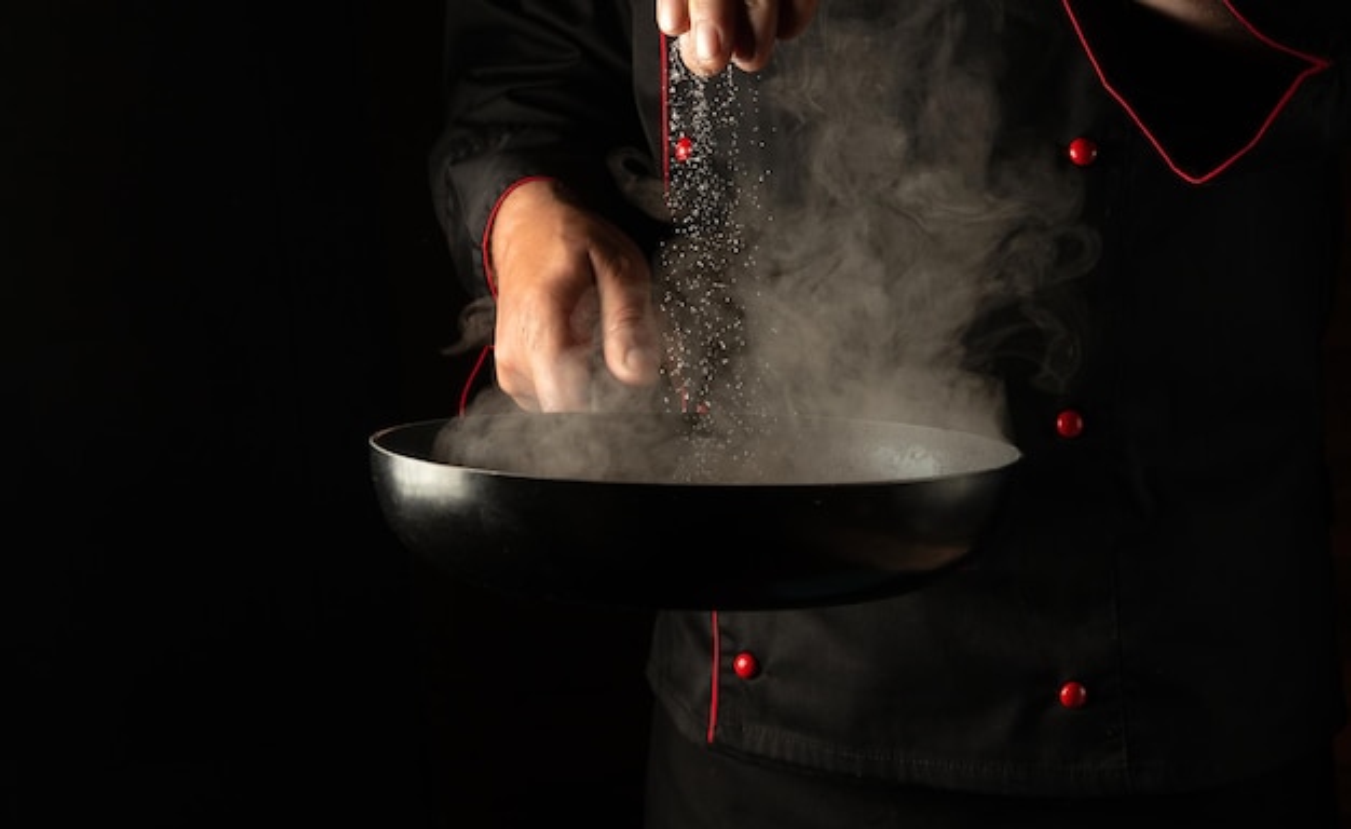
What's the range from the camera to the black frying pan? I'd estimate 31.6 inches.
